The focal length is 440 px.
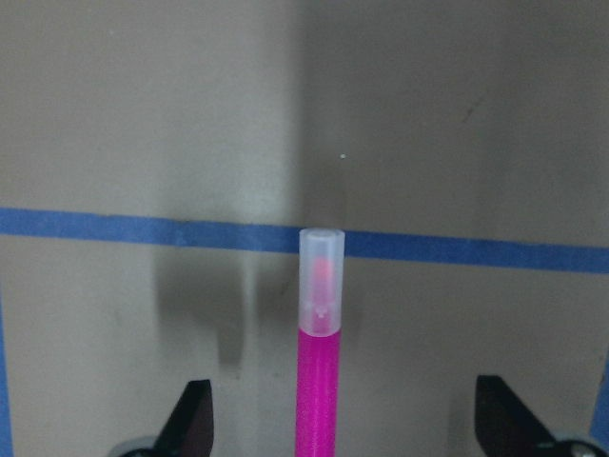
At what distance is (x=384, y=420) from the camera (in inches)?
7.02

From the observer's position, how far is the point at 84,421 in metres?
0.176

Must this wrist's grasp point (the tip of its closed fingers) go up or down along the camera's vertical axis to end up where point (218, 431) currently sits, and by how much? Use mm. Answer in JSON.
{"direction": "down", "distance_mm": 24}

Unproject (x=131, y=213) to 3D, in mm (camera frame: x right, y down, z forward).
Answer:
(-63, -6, 158)

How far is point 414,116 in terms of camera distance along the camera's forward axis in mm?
153

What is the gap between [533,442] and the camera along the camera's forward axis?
0.110 m

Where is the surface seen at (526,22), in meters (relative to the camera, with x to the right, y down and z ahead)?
(0.073, -0.070, 0.147)

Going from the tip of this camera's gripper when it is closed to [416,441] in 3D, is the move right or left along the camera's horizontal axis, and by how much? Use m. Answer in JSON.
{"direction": "right", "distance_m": 0.032}

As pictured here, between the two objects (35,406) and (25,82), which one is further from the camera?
(35,406)

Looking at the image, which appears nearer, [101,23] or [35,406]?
[101,23]

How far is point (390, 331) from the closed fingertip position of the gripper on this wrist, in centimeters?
2.9

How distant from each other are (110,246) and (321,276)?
3.05 inches

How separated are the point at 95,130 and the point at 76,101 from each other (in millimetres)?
11

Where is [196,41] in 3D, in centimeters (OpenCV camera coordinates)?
(-3.7, -6.3, 14.7)

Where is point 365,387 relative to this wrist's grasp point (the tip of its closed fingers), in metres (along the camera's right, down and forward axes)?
(0.011, 0.005, 0.014)

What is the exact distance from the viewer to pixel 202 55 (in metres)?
0.148

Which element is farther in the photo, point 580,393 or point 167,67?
point 580,393

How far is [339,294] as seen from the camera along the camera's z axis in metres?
0.161

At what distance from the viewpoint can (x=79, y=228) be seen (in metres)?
0.159

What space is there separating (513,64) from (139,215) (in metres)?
0.140

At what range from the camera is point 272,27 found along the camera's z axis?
0.479 feet

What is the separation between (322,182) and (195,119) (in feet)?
0.160

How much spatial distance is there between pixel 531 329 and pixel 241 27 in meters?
0.153

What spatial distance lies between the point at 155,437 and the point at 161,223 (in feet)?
0.291

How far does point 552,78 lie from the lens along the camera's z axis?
15.1cm
